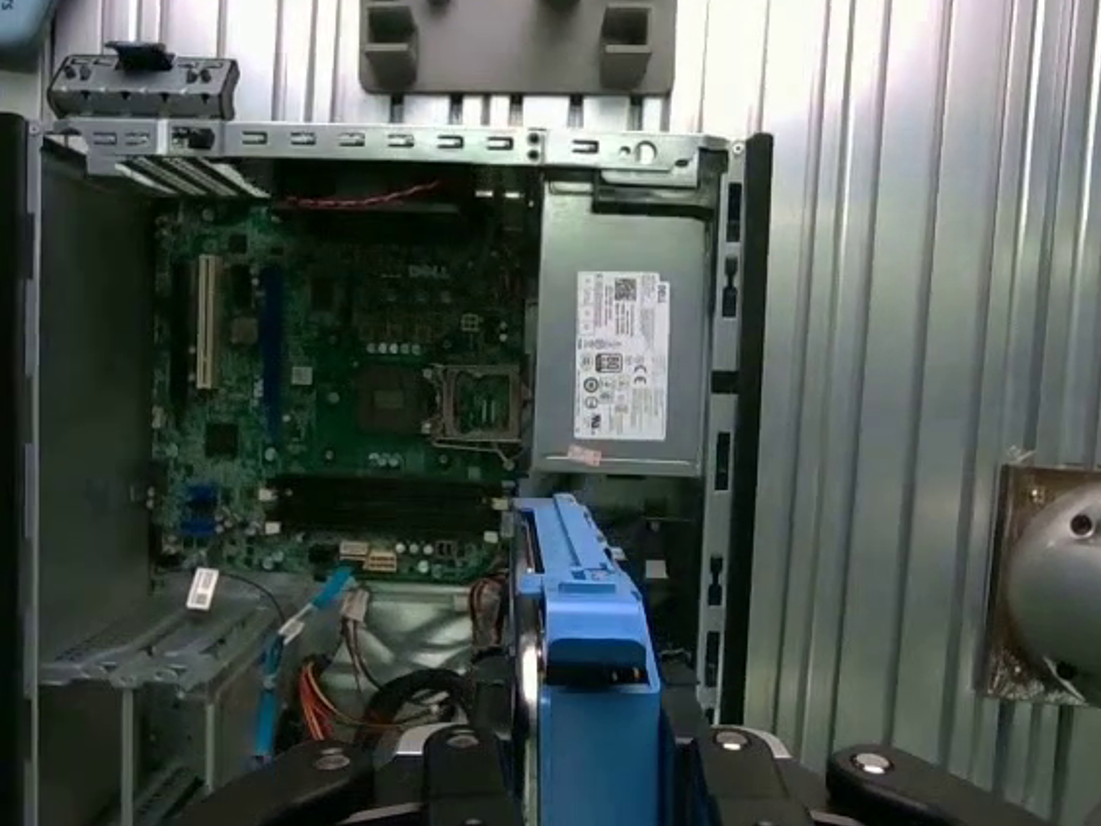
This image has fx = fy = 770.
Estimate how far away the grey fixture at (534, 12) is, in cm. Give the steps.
Actual size ~ 20.1 cm
Edges: (362, 12), (676, 12)
Apparent size = 676 - 362 = 314 px
Distance = focal length * actual size / apparent size = 770 * 20.1 / 314 = 49.3 cm
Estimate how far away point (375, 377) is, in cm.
50.4
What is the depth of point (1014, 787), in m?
0.523
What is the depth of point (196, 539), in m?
0.510
